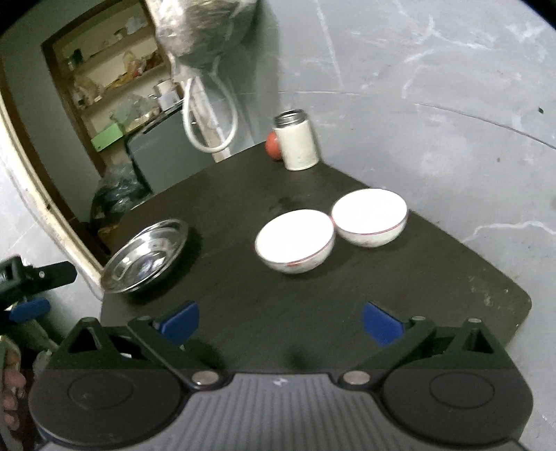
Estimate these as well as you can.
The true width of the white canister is 0.07 m.
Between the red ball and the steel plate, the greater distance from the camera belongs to the red ball.
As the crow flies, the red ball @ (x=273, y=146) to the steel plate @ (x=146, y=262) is 0.33 m.
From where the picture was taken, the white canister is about 0.45 m away.
